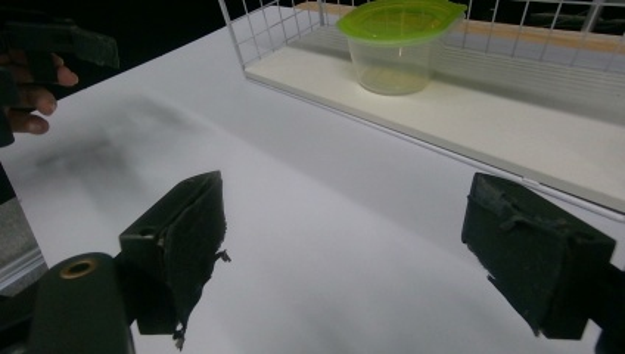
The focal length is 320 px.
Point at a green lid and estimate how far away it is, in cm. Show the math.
Pixel: (394, 22)
Edge pixels: (338, 22), (454, 22)
Apparent size = 454 - 338 = 116 px
True size ~ 10.2 cm
Depth = focal length * true size / apparent size = 320 * 10.2 / 116 = 28.1 cm
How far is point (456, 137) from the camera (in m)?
0.253
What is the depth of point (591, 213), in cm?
20.3
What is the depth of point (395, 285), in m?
0.189
